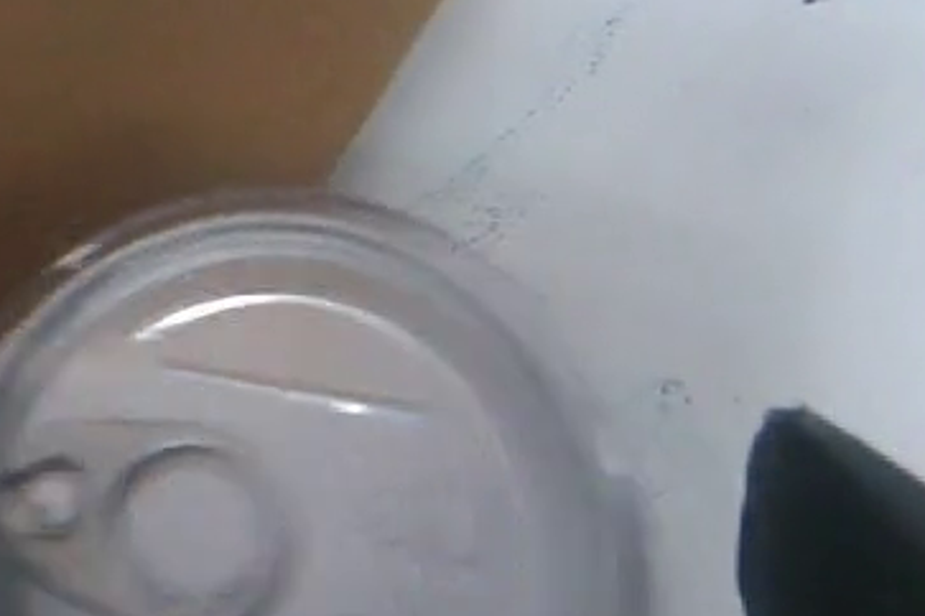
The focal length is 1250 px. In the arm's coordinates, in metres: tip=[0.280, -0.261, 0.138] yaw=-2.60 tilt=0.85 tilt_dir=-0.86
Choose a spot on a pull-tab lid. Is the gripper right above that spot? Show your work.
Pull-tab lid: pixel (273, 533)
Spot straight below the gripper: (305, 511)
Gap right in the picture ~ -0.002 m
Gap up in the picture ~ -0.002 m
Picture right, in the arm's axes = (cos(yaw), sin(yaw)) = (cos(-2.60), sin(-2.60)) = (-0.857, -0.516)
Picture up, in the arm's axes = (-sin(yaw), cos(yaw)) = (0.516, -0.857)
Move = gap right * picture right + gap up * picture up = -0.002 * (-0.857, -0.516) + (-0.002) * (0.516, -0.857) = (0.001, 0.003) m
Target = tip + move = (0.280, -0.261) + (0.001, 0.003) = (0.281, -0.258) m
Distance to move = sqrt(0.001**2 + 0.003**2) = 0.003 m
Lined up (within 0.02 m)? 0.003 < 0.02, so yes
